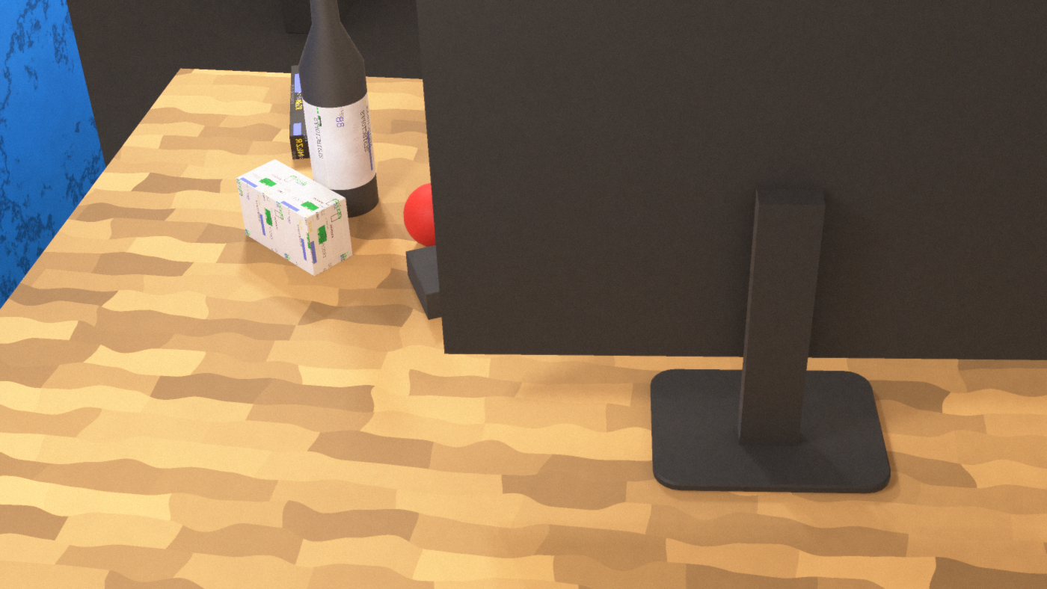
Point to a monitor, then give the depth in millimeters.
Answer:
[742,205], 1212 millimeters

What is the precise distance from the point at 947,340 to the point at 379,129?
0.864 meters

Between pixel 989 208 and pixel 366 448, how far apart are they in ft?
2.014

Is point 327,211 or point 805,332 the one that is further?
point 327,211

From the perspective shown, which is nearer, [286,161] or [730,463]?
[730,463]

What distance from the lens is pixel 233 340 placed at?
1.510 meters

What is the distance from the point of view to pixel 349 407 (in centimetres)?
141.5

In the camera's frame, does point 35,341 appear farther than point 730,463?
Yes

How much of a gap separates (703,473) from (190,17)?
2.728m

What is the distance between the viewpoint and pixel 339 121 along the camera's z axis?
1.622m

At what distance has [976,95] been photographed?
113.9 cm

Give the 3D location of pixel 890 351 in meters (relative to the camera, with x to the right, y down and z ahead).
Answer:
(0.337, 0.053, 1.297)

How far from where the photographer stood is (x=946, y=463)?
1325mm

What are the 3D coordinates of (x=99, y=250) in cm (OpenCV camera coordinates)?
(-49.8, -5.2, 165.9)

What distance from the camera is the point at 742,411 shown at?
1314 mm

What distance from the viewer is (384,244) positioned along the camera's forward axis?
5.414ft

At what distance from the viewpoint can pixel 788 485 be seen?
129.4 cm

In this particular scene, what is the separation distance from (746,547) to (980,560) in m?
0.201
